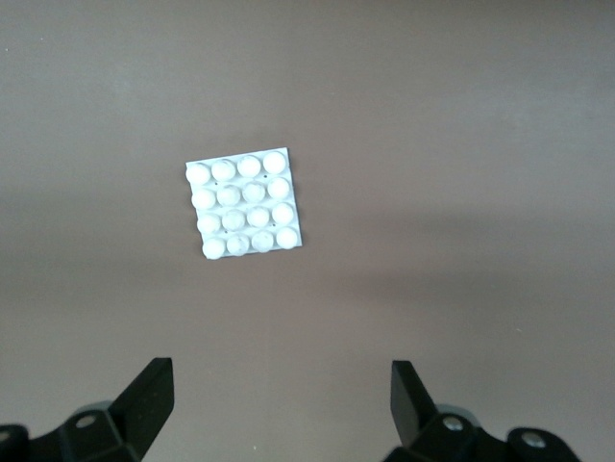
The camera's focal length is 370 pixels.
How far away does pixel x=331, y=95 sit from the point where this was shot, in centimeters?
44.8
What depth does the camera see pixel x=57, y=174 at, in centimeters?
47.1
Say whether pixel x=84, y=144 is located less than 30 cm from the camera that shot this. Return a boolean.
false
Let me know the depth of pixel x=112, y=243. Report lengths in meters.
0.492
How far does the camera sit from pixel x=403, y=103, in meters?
0.450
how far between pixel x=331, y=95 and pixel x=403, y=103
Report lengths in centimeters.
8.8
